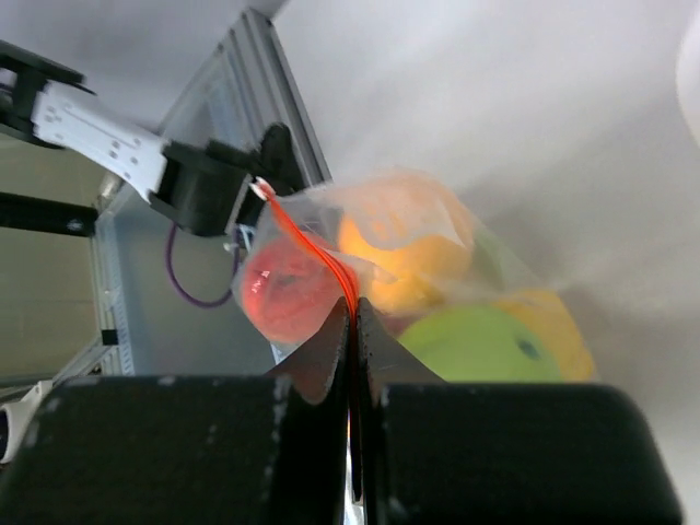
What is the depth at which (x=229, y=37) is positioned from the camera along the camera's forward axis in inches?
24.65

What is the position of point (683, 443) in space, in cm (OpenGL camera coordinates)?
(20.2, -10.9, -26.0)

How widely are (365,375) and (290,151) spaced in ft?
1.472

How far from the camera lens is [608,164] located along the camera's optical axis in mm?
301

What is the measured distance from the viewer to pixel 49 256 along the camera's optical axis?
1501 millimetres

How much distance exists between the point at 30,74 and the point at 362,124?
353mm

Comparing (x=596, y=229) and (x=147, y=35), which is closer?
(x=596, y=229)

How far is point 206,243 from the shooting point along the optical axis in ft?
2.007

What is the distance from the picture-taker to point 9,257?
143.8 cm

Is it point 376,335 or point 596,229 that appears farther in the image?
point 596,229

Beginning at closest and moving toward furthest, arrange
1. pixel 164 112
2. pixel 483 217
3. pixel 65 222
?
pixel 483 217 < pixel 164 112 < pixel 65 222

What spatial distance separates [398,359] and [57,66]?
554 millimetres

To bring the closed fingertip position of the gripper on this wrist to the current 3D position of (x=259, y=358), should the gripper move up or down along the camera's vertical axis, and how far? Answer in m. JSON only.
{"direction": "down", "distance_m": 0.095}

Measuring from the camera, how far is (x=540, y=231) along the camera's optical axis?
32.6 centimetres

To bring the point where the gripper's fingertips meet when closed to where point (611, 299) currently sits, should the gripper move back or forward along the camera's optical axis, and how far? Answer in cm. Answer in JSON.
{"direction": "forward", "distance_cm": 14.2}

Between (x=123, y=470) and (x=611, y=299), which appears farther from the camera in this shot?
(x=611, y=299)

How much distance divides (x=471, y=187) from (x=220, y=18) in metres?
0.474

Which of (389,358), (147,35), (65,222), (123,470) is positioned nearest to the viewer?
(123,470)

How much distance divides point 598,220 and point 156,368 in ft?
2.087

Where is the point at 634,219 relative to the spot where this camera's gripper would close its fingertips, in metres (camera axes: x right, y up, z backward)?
(0.191, 0.048, -0.138)

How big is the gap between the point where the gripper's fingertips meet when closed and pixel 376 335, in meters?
0.038

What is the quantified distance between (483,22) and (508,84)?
0.068m

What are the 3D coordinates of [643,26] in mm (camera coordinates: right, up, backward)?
(202, 167, -295)

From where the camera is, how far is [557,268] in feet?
1.035

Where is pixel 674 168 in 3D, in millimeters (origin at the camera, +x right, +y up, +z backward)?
(209, 63, -276)

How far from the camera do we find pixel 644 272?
28.1 cm

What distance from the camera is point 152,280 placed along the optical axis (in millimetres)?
704
